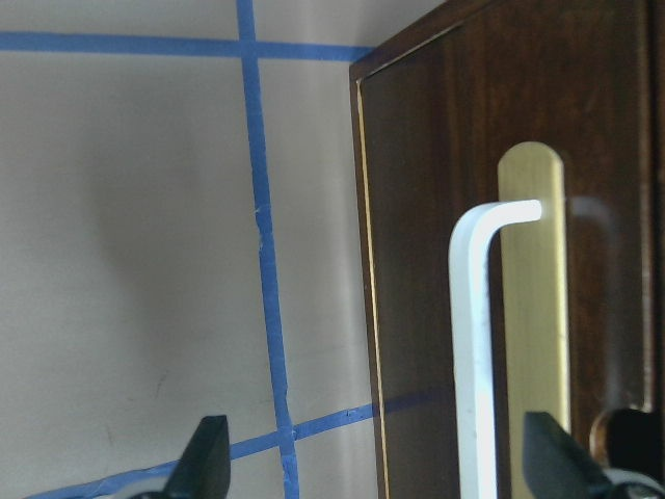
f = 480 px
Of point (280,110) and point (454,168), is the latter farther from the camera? No.
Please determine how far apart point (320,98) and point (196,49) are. About 78 mm.
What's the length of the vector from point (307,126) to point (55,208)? About 149 mm.
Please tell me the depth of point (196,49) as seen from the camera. About 272 mm.
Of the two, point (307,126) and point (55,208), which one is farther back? Point (307,126).
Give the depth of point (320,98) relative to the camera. About 304 mm.
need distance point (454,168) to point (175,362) About 191 mm.
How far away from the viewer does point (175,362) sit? About 282 mm.
